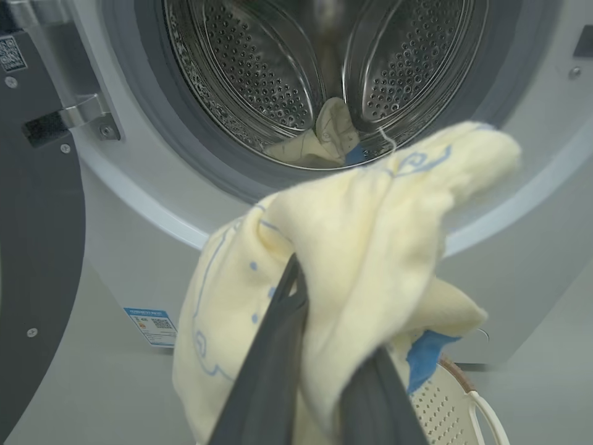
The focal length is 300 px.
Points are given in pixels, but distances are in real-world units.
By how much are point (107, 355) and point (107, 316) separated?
3.59 inches

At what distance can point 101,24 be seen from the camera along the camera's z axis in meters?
0.228

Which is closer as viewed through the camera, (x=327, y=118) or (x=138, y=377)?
(x=327, y=118)

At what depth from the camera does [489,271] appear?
32.3 centimetres

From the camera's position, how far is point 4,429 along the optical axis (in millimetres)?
233

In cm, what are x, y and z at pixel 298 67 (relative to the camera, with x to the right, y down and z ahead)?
(0.4, -29.0, 56.0)

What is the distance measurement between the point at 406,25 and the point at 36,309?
61.9cm

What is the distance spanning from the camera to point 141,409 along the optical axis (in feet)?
1.562

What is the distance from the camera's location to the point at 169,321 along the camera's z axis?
1.515 feet

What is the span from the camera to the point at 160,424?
0.457 m

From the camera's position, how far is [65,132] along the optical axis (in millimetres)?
244

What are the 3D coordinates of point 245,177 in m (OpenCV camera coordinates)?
(-0.051, -0.045, 0.308)

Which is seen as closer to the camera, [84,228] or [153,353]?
[84,228]

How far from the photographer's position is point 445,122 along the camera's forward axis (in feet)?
0.893

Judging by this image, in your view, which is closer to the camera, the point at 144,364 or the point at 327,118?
the point at 327,118

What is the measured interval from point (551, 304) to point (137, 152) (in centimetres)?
49.9

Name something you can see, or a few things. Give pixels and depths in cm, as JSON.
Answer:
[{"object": "drum", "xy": [256, 75], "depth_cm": 55.2}]

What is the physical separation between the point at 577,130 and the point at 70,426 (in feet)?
2.384
